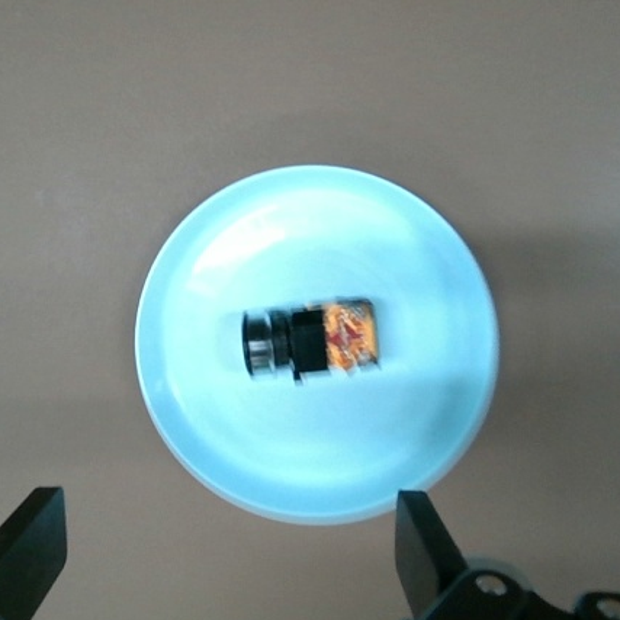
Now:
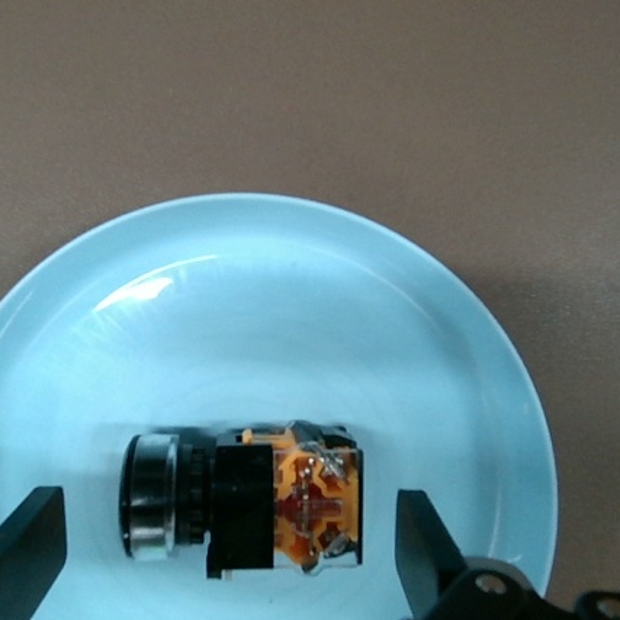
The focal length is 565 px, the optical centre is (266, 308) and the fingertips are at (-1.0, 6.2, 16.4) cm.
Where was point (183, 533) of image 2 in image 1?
[279, 360]
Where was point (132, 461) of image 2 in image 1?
[246, 324]
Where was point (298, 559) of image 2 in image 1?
[341, 364]
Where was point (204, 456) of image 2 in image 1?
[285, 318]
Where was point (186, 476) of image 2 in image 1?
[277, 330]
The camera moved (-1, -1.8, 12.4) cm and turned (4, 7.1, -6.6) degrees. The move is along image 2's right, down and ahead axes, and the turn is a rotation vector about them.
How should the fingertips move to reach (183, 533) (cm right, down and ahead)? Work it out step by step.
Match in image 1: (279, 360)
Lens distortion: small
With the camera's turn undone = (279, 360) rotated by (-4, -7.1, 6.6) degrees = (200, 398)
Parallax in y = 398 − 533 = -135 px
Pixels from centre = 398 − 308 = 90 px
Depth = (focal length × move down − pixels from centre × move ahead) ÷ parallax = (565 × (-1.8) − 90 × 12.4) ÷ (-135) = (-1017 − 1116) ÷ (-135) = -2133 ÷ (-135) = 15.8 cm
Right of the camera = (x − centre x) × depth ÷ focal length = (183 − 266) × 15.8 ÷ 565 = -2.3 cm
Down from the camera = (y − centre y) × depth ÷ focal length = (533 − 308) × 15.8 ÷ 565 = 6.3 cm
Offset = (right, down, depth) − fingertips = (-2.3, 6.3, 15.8) − (-1.0, 6.2, 16.4) = (-1.3, 0.1, -0.6) cm
Between the fingers? yes
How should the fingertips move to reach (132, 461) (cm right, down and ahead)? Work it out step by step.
Match in image 1: (246, 324)
Lens distortion: small
With the camera's turn undone = (246, 324) rotated by (-4, -7.1, 6.6) degrees = (171, 357)
Parallax in y = 357 − 461 = -104 px
Pixels from centre = 357 − 308 = 49 px
Depth = (focal length × move down − pixels from centre × move ahead) ÷ parallax = (565 × (-1.8) − 49 × 12.4) ÷ (-104) = (-1017 − 607.6) ÷ (-104) = -1624.6 ÷ (-104) = 15.6 cm
Right of the camera = (x − centre x) × depth ÷ focal length = (132 − 266) × 15.6 ÷ 565 = -3.7 cm
Down from the camera = (y − centre y) × depth ÷ focal length = (461 − 308) × 15.6 ÷ 565 = 4.2 cm
Offset = (right, down, depth) − fingertips = (-3.7, 4.2, 15.6) − (-1.0, 6.2, 16.4) = (-2.7, -2.0, -0.8) cm
Between the fingers? no
